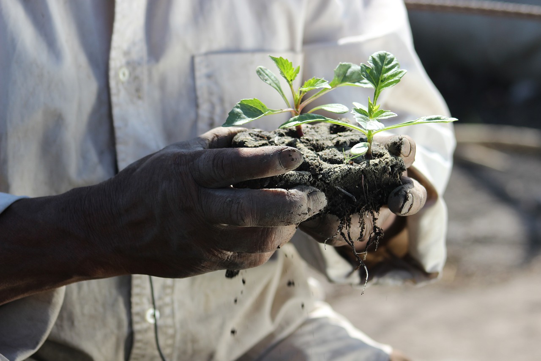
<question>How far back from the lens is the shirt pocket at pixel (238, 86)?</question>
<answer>Roughly 27.9 in.</answer>
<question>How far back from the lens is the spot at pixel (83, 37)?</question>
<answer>Roughly 26.4 in.</answer>
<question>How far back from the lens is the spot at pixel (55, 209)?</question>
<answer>Roughly 23.3 in.</answer>
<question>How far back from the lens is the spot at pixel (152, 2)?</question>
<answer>Roughly 27.3 in.</answer>
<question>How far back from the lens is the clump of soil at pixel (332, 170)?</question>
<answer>Roughly 22.0 in.</answer>
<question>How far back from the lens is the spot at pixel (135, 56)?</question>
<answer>Roughly 26.6 in.</answer>
